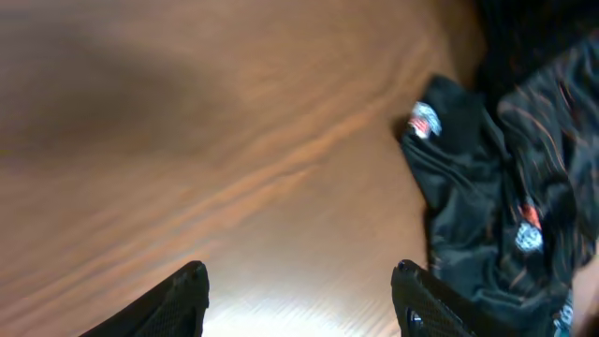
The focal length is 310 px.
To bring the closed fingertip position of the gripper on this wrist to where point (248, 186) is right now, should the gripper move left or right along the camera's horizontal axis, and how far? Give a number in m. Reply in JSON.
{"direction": "left", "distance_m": 0.045}

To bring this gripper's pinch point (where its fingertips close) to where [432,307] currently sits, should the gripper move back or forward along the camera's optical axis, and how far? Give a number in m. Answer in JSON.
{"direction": "back", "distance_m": 0.025}

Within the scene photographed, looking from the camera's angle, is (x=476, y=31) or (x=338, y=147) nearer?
(x=338, y=147)

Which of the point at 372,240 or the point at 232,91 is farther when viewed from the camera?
the point at 372,240

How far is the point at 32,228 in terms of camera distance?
0.206 m

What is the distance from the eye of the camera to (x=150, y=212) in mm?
233

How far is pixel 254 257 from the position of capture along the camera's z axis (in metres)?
0.254

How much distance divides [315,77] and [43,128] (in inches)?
8.97

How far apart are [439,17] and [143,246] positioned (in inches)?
16.37

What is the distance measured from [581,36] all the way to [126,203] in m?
0.491

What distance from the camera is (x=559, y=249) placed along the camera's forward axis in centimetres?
35.4

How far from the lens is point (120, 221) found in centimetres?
22.5

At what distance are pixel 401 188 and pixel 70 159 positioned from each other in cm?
29.0

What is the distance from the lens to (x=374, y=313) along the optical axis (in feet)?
0.927

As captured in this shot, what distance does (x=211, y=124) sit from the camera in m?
0.260

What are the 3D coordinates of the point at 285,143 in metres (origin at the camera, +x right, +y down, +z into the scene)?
(-0.014, -0.024, 0.281)

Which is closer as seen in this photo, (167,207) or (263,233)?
(167,207)

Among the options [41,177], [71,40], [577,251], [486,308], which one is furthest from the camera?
[577,251]

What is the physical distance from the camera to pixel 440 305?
2.61 inches

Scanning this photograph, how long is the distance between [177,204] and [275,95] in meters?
0.131

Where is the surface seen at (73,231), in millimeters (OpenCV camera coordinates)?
(-162, 44, 214)

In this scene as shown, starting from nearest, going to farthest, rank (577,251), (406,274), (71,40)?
(406,274) < (71,40) < (577,251)

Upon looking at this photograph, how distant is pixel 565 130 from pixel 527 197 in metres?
0.110

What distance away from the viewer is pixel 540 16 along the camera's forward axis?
372 millimetres

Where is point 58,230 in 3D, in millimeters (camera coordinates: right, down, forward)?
(-171, 43, 211)

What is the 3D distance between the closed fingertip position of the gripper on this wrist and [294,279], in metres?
0.178

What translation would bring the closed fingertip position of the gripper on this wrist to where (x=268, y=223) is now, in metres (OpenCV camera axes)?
(-0.028, 0.013, 0.168)
